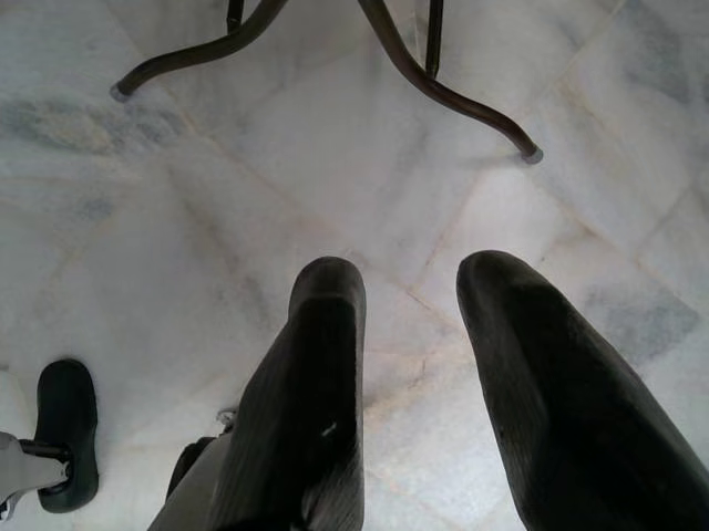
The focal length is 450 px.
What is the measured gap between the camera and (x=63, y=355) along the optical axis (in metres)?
0.603

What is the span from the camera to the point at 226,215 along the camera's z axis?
63.9 centimetres

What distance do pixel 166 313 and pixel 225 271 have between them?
0.321 feet

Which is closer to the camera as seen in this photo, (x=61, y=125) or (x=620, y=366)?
(x=620, y=366)

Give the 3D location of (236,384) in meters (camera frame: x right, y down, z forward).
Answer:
(-0.159, 0.170, 0.615)

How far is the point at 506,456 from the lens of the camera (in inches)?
3.01

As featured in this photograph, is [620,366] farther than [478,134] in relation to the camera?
No

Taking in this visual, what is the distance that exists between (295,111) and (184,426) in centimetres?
46.9

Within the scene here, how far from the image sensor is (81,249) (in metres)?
0.618

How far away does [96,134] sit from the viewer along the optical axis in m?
0.633

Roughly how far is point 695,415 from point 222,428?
687 mm

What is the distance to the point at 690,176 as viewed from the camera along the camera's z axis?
703 millimetres

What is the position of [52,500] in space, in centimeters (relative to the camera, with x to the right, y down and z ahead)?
(-37.1, 29.8, 55.7)

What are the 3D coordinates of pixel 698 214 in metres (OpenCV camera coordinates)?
(0.540, -0.072, 0.695)

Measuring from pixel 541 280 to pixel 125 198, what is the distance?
0.658 m

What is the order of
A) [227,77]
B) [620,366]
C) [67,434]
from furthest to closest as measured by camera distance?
[227,77] > [67,434] > [620,366]

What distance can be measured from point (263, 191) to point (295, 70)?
18.9 cm

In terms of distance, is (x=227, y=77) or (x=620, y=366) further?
(x=227, y=77)

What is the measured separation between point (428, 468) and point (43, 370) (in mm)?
535

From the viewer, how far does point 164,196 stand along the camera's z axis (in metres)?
0.634

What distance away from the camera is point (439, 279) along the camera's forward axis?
646 mm

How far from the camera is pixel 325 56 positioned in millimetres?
666

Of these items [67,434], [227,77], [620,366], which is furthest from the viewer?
[227,77]
